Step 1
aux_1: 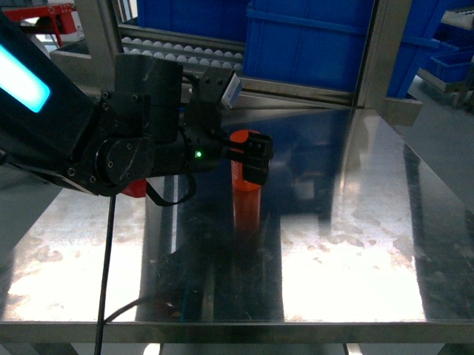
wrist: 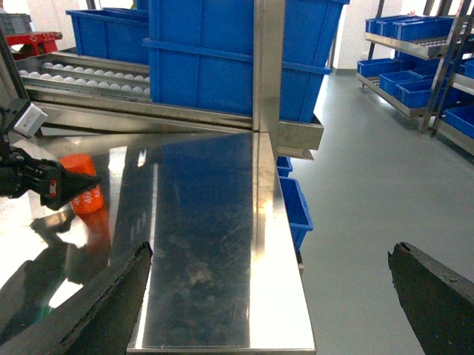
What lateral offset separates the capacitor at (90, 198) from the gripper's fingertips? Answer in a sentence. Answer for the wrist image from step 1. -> The TCP must translate sideways to align with the capacitor at (90, 198), by 24.7 cm left.
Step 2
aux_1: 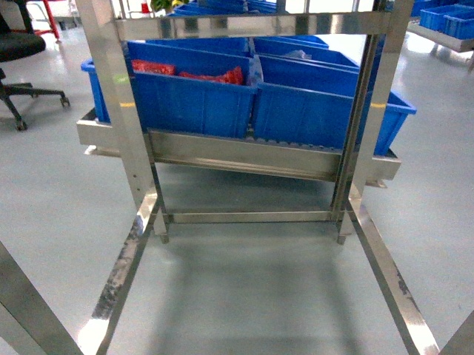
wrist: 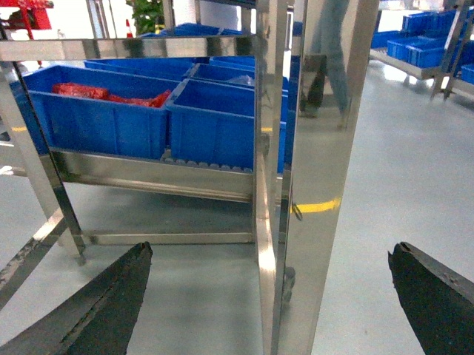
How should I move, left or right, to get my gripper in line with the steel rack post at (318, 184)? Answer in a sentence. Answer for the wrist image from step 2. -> The steel rack post at (318, 184) lies to the gripper's right.
